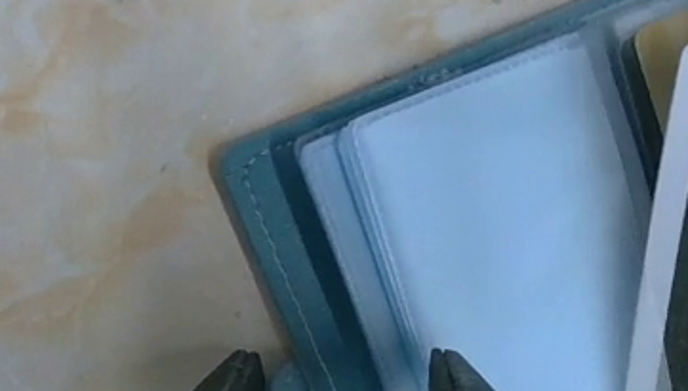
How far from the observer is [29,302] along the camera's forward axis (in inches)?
5.47

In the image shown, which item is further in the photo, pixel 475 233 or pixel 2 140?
pixel 475 233

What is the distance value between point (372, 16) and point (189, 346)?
70 millimetres

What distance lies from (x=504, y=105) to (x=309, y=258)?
4.8cm

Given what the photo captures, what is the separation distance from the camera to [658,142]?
0.573ft

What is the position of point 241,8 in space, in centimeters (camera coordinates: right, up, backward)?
(-1.8, 3.3, -15.0)

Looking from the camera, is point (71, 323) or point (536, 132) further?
point (536, 132)

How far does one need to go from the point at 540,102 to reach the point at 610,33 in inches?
0.91

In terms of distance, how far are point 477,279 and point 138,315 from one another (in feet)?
0.209

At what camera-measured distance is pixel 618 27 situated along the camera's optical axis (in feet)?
0.567

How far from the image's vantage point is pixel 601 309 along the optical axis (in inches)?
6.61

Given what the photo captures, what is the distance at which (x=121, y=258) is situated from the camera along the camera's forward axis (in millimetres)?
144

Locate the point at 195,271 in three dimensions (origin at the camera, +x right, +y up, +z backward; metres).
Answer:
(-0.027, -0.014, -0.148)

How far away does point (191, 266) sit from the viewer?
148mm

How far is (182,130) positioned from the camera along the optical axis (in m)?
0.147

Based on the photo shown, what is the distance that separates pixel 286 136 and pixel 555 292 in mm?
62

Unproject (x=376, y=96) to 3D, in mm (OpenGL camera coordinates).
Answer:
(6, 18, -156)

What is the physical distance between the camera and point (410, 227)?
15.4cm

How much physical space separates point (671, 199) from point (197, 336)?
3.64 inches

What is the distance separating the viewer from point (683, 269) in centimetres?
16.1
